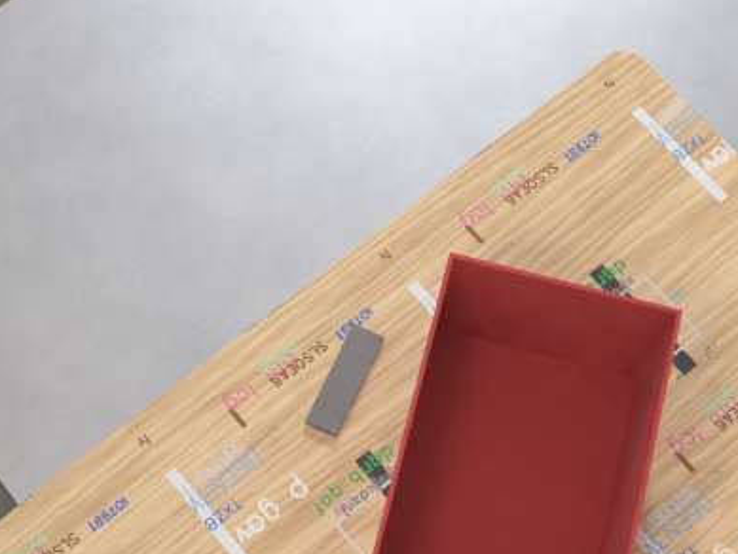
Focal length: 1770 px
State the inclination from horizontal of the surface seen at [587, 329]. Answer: 90 deg
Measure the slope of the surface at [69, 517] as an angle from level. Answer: 0 deg
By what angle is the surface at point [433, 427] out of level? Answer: 0 deg
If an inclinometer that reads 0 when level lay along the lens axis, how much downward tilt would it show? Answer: 68 deg
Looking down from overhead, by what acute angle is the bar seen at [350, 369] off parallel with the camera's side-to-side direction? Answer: 66 deg
